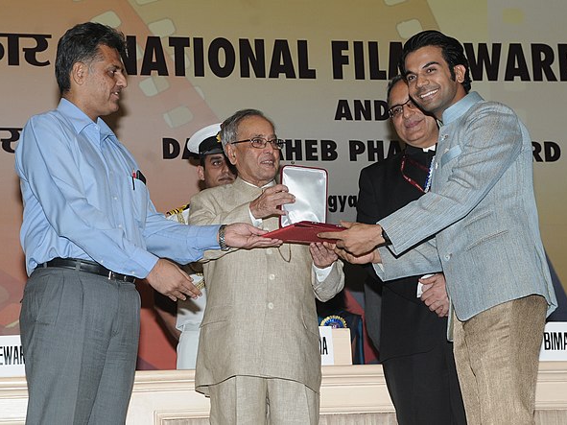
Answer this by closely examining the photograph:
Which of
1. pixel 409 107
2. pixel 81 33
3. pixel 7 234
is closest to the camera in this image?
pixel 81 33

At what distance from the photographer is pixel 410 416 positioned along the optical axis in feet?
10.6

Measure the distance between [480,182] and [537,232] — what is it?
0.25 meters

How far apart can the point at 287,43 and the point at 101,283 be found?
3.37m

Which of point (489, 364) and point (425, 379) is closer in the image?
point (489, 364)

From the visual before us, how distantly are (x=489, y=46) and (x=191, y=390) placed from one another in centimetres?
370

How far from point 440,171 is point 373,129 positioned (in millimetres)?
2813

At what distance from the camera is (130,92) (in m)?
5.61

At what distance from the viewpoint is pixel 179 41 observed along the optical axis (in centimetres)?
570

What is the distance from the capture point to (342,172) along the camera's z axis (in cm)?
579

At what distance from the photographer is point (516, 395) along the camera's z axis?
2621 mm

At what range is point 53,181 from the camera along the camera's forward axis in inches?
113

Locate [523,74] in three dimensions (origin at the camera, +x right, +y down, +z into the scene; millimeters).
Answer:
(1667, -960, 6105)

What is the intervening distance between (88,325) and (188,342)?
1.11m

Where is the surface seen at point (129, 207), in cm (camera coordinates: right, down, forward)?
(-54, -2, 308)

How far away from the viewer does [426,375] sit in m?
3.21

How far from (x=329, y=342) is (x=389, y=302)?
0.32 m

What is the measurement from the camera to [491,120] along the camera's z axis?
2929 mm

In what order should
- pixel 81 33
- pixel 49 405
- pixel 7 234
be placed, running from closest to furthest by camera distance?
pixel 49 405
pixel 81 33
pixel 7 234

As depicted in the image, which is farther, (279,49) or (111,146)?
(279,49)

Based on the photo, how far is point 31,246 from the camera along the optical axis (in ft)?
9.45

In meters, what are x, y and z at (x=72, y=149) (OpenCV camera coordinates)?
(-0.71, -0.21, 2.94)

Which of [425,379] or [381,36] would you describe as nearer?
[425,379]
